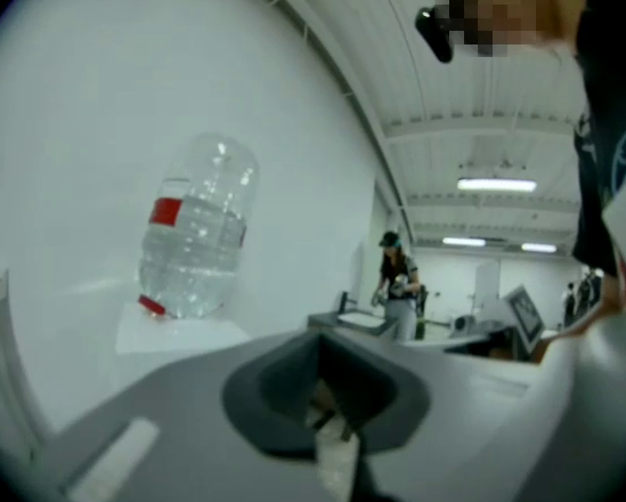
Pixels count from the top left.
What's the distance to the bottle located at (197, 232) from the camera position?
0.323 meters
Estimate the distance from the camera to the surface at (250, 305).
0.764 meters
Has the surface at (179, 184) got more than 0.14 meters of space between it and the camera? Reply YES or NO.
YES
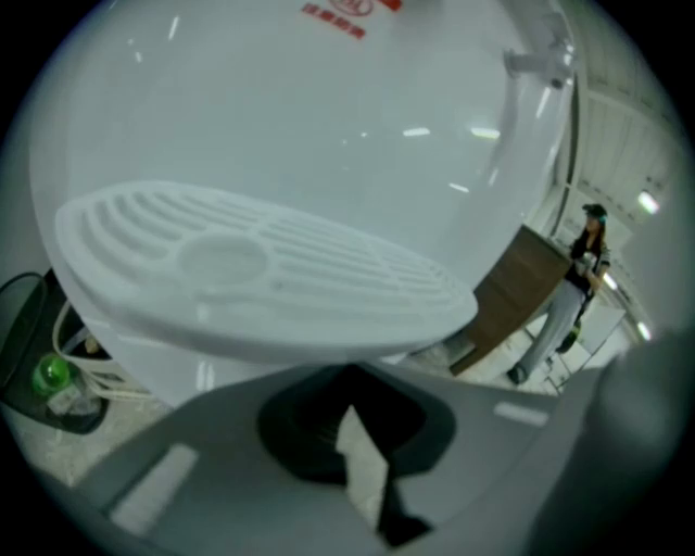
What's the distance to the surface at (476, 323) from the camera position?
0.627 meters
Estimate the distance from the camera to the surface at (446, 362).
0.740 meters
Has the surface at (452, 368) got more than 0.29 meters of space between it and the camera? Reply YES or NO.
YES
